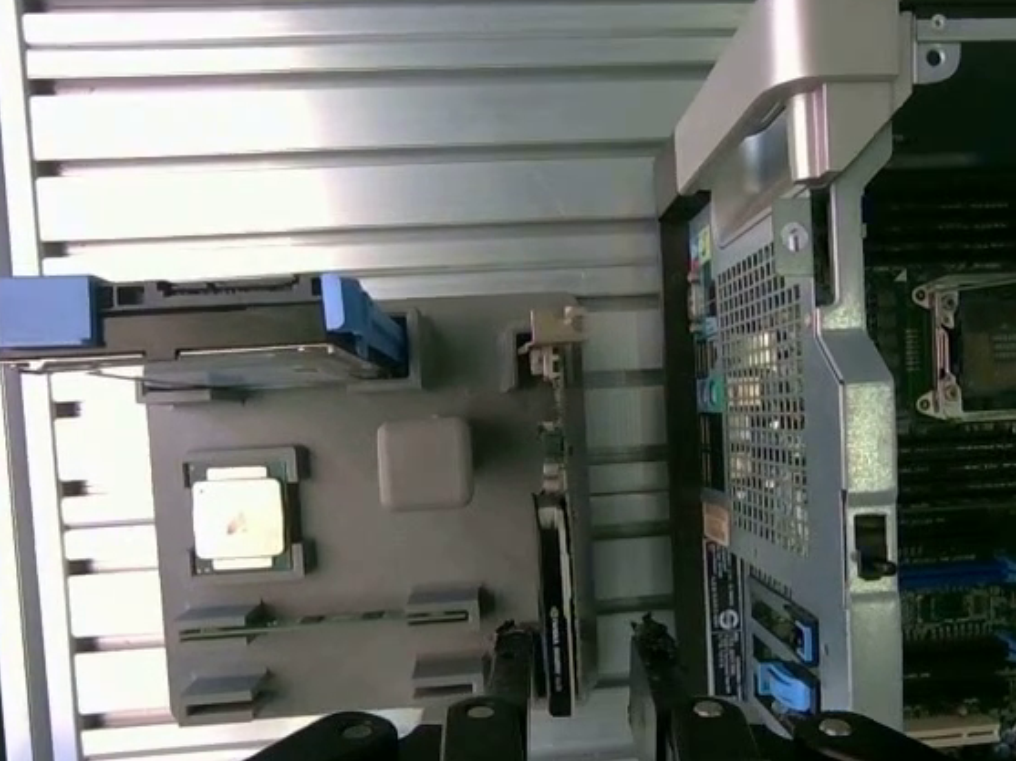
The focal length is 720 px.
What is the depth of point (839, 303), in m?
0.224
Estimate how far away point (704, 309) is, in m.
0.338
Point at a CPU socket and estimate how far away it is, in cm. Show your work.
Location: (1009, 333)
Edge pixels: (1002, 274), (1006, 418)
Apparent span = sqrt((1006 - 1002)^2 + (418 - 274)^2) = 144 px
Physical span ≈ 7.4 cm
Distance from the camera = focal length * physical span / apparent span = 720 * 7.4 / 144 = 37.0 cm
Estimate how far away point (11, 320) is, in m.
0.200
